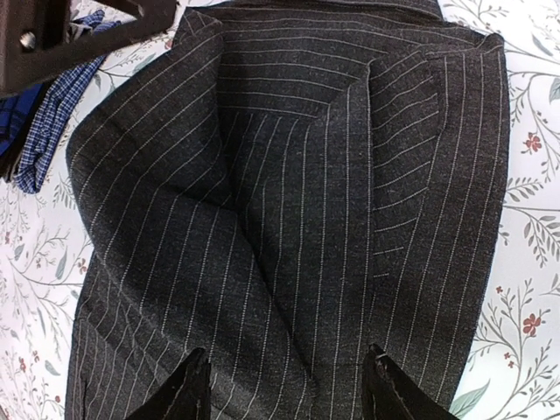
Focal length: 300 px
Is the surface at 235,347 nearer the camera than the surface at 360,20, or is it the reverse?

the surface at 235,347

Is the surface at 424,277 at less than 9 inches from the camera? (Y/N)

Y

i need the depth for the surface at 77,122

10.7 inches

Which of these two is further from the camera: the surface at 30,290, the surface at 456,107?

the surface at 30,290

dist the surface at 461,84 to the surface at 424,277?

4.4 inches

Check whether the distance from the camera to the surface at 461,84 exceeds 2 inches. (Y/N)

Y

